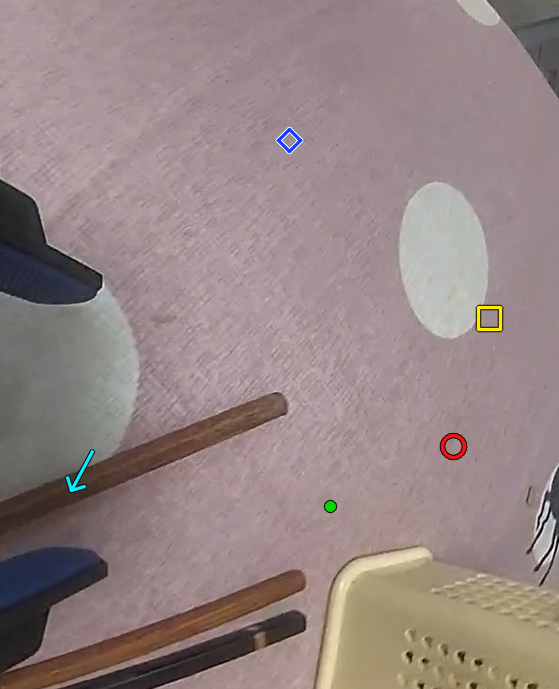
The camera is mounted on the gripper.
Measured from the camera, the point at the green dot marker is 20.5 cm away.
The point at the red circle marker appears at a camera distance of 25.5 cm.
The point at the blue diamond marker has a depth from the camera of 19.1 cm.
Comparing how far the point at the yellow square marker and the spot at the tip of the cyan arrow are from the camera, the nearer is the spot at the tip of the cyan arrow.
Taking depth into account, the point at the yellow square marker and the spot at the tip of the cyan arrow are 21.4 cm apart.
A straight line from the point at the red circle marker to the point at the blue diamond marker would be 15.3 cm long.
